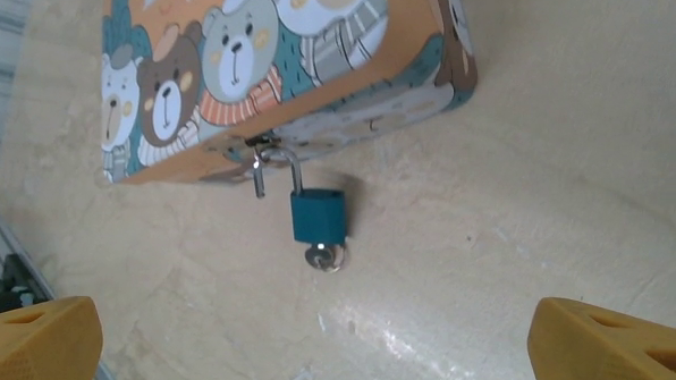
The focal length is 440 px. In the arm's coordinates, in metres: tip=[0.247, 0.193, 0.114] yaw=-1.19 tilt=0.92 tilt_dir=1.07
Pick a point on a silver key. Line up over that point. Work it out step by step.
Silver key: at (328, 256)
Where the gripper would land: (485, 291)
Offset right in the image ≈ -0.069 m
Offset up in the image ≈ 0.013 m
Image right, in the arm's axes = (cos(yaw), sin(yaw)) = (cos(-1.19), sin(-1.19)) = (0.372, -0.928)
Image up, in the arm's axes = (-sin(yaw), cos(yaw)) = (0.928, 0.372)
Move = offset right * image right + offset up * image up = -0.069 * (0.372, -0.928) + 0.013 * (0.928, 0.372) = (-0.014, 0.069) m
Goal = tip + move = (0.247, 0.193) + (-0.014, 0.069) = (0.233, 0.262) m
Distance to move = sqrt((-0.014)^2 + 0.069^2) = 0.070 m
Lined up to begin with (within 0.02 m)? 0.070 >= 0.02, so no
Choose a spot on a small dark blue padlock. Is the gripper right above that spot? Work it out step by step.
Small dark blue padlock: at (319, 214)
Where the gripper would land: (485, 291)
Offset right in the image ≈ -0.063 m
Offset up in the image ≈ 0.032 m
Image right, in the arm's axes = (cos(yaw), sin(yaw)) = (cos(-1.19), sin(-1.19)) = (0.372, -0.928)
Image up, in the arm's axes = (-sin(yaw), cos(yaw)) = (0.928, 0.372)
Move = offset right * image right + offset up * image up = -0.063 * (0.372, -0.928) + 0.032 * (0.928, 0.372) = (0.006, 0.070) m
Goal = tip + move = (0.247, 0.193) + (0.006, 0.070) = (0.253, 0.263) m
Distance to move = sqrt(0.006^2 + 0.070^2) = 0.070 m
Lined up (within 0.02 m)? 0.070 >= 0.02, so no
